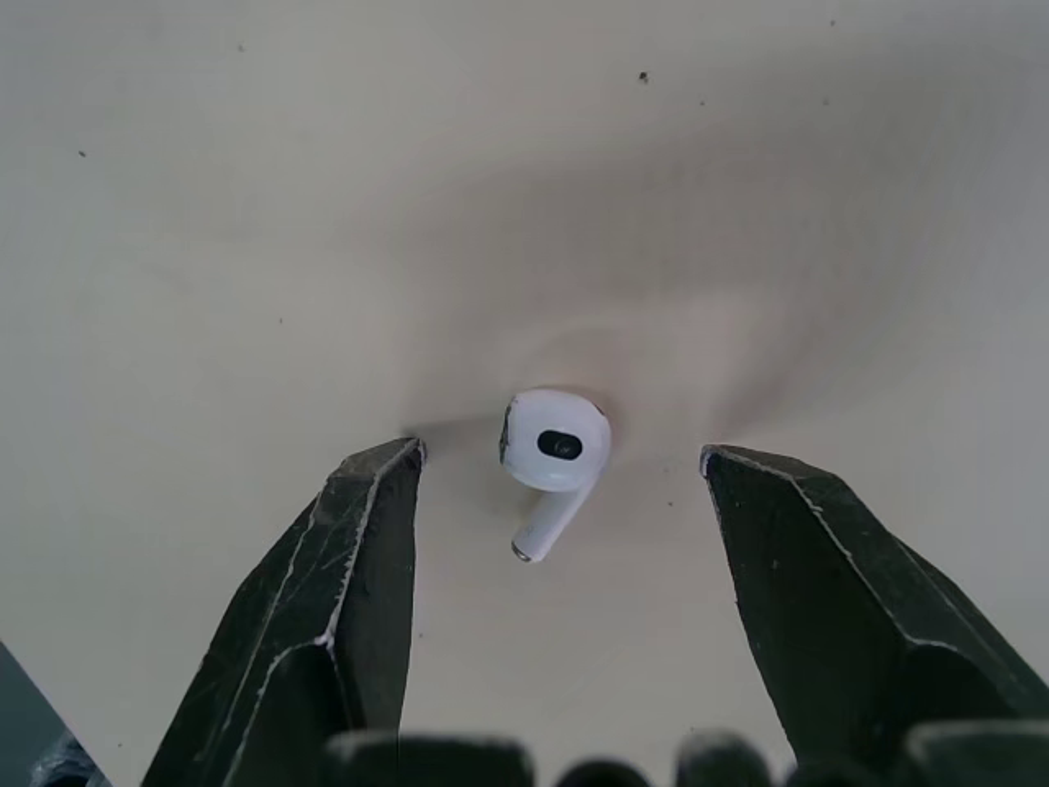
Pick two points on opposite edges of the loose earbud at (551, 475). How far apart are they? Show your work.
Real span: about 1.4 cm
Edge pixels: (513, 475), (600, 475)
Span in the image = 600 - 513 = 87 px
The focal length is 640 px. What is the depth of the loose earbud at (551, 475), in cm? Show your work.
Depth = focal length * real span / span in the image = 640 * 1.4 / 87 = 10.3 cm
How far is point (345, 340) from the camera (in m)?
0.10
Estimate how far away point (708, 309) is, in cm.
9.8
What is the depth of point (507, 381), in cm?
10.3
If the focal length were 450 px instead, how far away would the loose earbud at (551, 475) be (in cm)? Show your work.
Depth = focal length * real span / span in the image = 450 * 1.4 / 87 = 7.2 cm
